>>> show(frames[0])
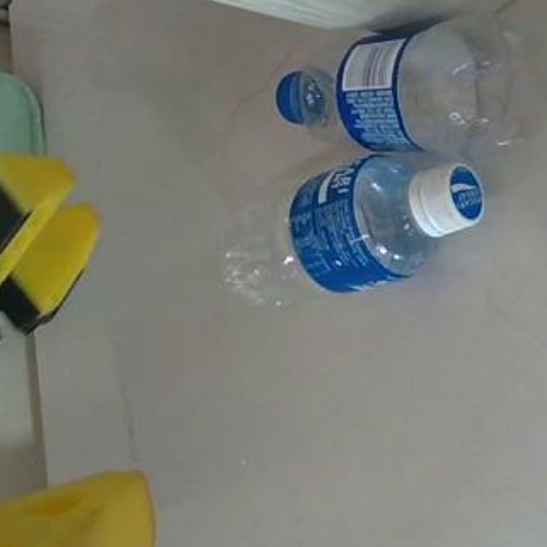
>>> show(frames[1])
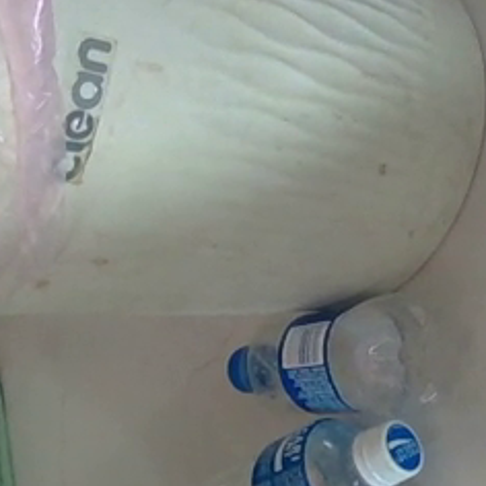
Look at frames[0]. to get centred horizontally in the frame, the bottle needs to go left.
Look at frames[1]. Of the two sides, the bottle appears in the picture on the right.
